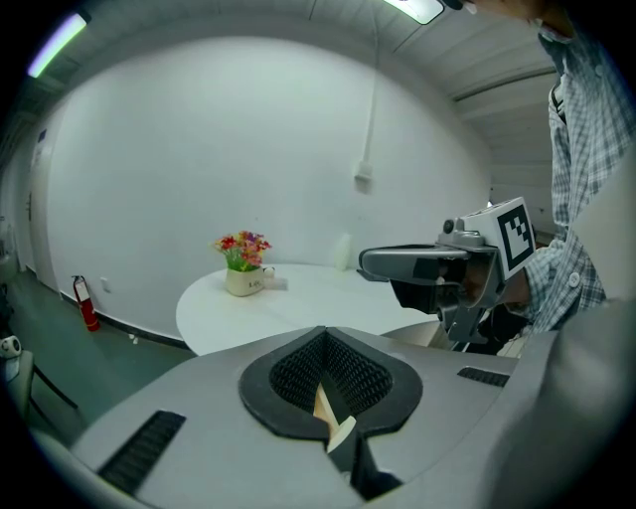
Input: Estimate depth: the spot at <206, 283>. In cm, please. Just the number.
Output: 44.0
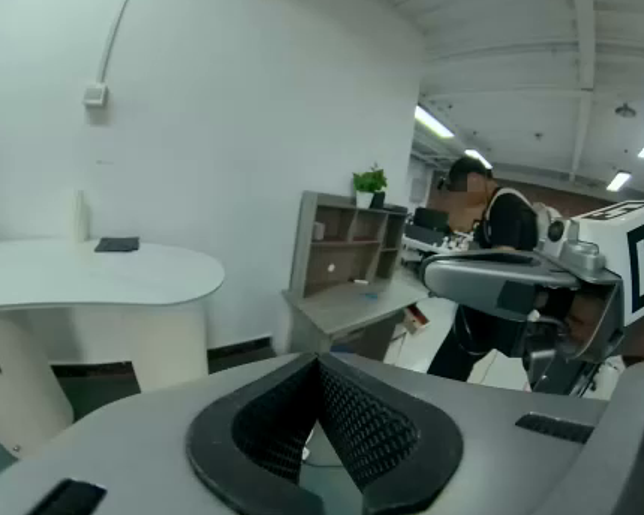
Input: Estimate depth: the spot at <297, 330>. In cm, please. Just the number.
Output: 138.6
